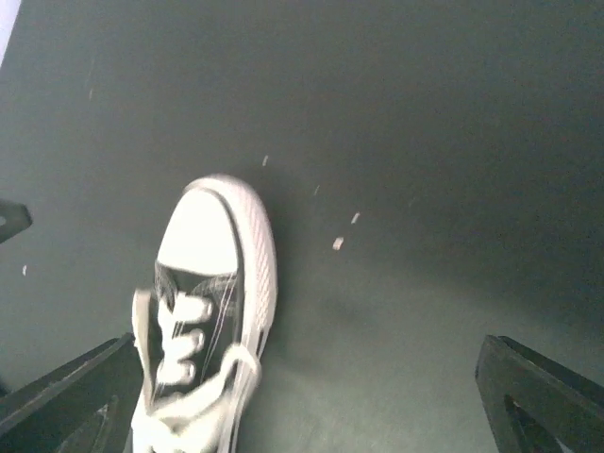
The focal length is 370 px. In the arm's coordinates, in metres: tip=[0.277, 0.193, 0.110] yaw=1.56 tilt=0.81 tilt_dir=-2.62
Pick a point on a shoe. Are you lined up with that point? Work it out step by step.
Shoe: pixel (209, 274)
Where the gripper would land if it went straight down: (407, 334)
Offset right in the picture ≈ -0.094 m
Offset up in the picture ≈ 0.032 m
Picture right, in the arm's axes = (cos(yaw), sin(yaw)) = (cos(1.56), sin(1.56)) = (0.011, 1.000)
Picture up, in the arm's axes = (-sin(yaw), cos(yaw)) = (-1.000, 0.011)
Move = offset right · picture right + offset up · picture up = -0.094 · (0.011, 1.000) + 0.032 · (-1.000, 0.011) = (-0.033, -0.094) m
Goal = tip + move = (0.277, 0.193) + (-0.033, -0.094) = (0.244, 0.099) m
Length of the move = √((-0.033)² + (-0.094)²) = 0.100 m
Lined up (within 0.02 m)? 0.100 ≥ 0.02, so no
